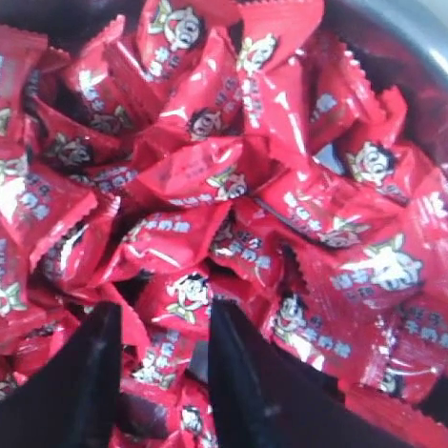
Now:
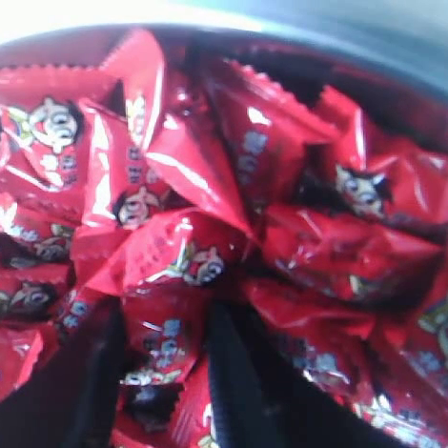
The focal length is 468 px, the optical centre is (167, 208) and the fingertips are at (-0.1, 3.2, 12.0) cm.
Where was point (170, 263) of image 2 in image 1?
[213, 175]
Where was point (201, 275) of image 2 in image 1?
[230, 191]
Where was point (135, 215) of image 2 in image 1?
[203, 129]
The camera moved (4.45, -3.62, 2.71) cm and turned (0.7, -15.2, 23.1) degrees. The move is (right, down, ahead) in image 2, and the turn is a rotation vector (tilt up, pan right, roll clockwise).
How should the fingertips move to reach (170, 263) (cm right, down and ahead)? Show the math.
Match in image 1: (213, 175)
Lens distortion: small
Corrected for the turn = (213, 175) rotated by (-0.7, 15.2, -23.1) degrees = (324, 137)
Disparity in x = 324 - 170 = 154 px
Pixels from centre = 324 - 167 = 157 px
Depth = (focal length * move right - pixels from centre * move ahead) / disparity = (468 * 4.45 - 157 * 2.71) / 154 = (2082.6 - 425.47) / 154 = 1657.13 / 154 = 10.8 cm
Right of the camera = (x - centre x) * depth / focal length = (170 - 167) * 10.8 / 468 = 0.1 cm
Down from the camera = (y - centre y) * depth / focal length = (263 - 208) * 10.8 / 468 = 1.3 cm
From the fingertips = (right, down, depth) - fingertips = (0.1, 1.3, 10.8) - (-0.1, 3.2, 12.0) = (0.2, -1.9, -1.2) cm
If I closed now, would that point be between the fingertips? no
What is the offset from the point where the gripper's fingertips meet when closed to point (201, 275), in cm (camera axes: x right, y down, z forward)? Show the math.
Match in image 1: (230, 191)
Lens distortion: small
Corrected for the turn = (230, 191) rotated by (-0.7, 15.2, -23.1) degrees = (349, 145)
Disparity in x = 349 - 201 = 148 px
Pixels from centre = 349 - 167 = 182 px
Depth = (focal length * move right - pixels from centre * move ahead) / disparity = (468 * 4.45 - 182 * 2.71) / 148 = (2082.6 - 493.22) / 148 = 1589.38 / 148 = 10.7 cm
Right of the camera = (x - centre x) * depth / focal length = (201 - 167) * 10.7 / 468 = 0.8 cm
Down from the camera = (y - centre y) * depth / focal length = (275 - 208) * 10.7 / 468 = 1.5 cm
From the fingertips = (right, down, depth) - fingertips = (0.8, 1.5, 10.7) - (-0.1, 3.2, 12.0) = (0.9, -1.7, -1.3) cm
If I closed now, would that point be between the fingertips? no
